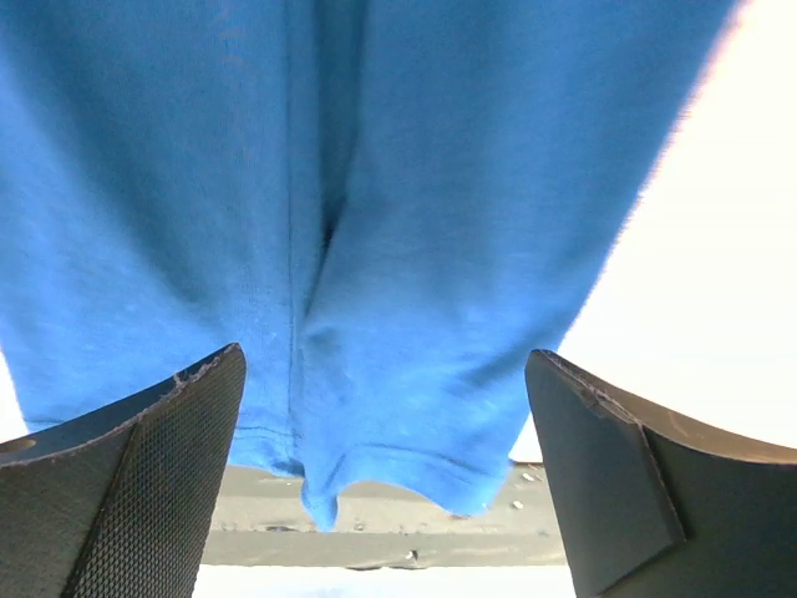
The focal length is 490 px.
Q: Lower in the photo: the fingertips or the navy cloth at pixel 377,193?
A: the fingertips
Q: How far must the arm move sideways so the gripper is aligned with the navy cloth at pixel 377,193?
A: 0.3 cm to the left
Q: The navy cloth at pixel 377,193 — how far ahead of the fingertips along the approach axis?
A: 4.1 cm
